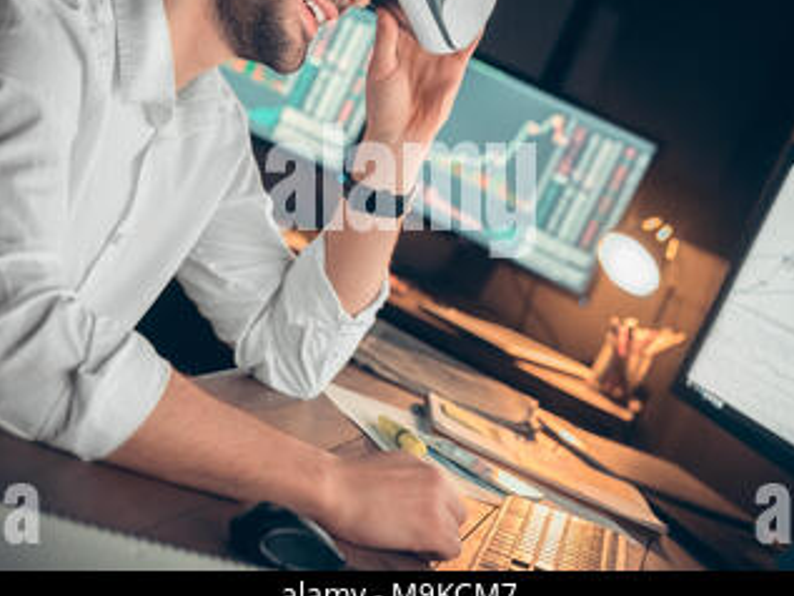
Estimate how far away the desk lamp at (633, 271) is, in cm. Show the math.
Endpoints: (653, 217), (653, 324)
Actual span ~ 23.9 cm
Span in pixels = 324 - 217 = 107 px
Focal length ~ 700 px
Distance = focal length * actual span / span in pixels = 700 * 23.9 / 107 = 156.4 cm
